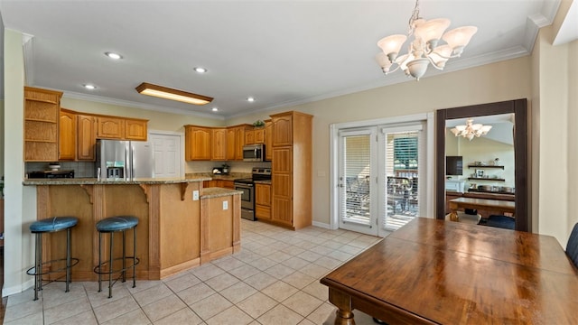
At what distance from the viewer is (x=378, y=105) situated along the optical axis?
4.05 meters

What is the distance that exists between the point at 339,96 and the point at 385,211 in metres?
2.27

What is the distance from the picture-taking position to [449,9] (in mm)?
2121

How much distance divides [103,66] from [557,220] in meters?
5.58

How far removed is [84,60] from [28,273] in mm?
2575

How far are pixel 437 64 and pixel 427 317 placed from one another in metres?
1.80

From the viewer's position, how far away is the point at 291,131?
15.4 ft

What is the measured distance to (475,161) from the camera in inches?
124

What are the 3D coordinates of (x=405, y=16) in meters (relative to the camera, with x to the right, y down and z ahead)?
(1.08, -1.35, 2.22)

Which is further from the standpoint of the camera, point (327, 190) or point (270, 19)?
point (327, 190)

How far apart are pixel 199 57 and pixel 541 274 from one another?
3.66m

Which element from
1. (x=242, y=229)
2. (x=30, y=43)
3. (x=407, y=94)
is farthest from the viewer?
(x=242, y=229)

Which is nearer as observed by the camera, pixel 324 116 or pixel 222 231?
pixel 222 231

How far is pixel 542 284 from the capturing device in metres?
1.14

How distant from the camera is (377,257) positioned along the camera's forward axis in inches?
57.8

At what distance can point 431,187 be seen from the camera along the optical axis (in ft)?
11.5

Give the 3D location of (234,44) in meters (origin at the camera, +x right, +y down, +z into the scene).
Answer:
(-0.63, -1.36, 2.77)

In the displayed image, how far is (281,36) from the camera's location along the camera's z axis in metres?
2.59

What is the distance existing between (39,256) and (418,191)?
4.76 meters

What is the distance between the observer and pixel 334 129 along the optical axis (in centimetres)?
466

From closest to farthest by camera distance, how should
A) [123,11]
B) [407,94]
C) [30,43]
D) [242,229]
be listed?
1. [123,11]
2. [30,43]
3. [407,94]
4. [242,229]

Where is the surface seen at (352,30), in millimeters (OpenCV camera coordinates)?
(657, -1364, 2473)

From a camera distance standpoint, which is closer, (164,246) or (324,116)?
(164,246)
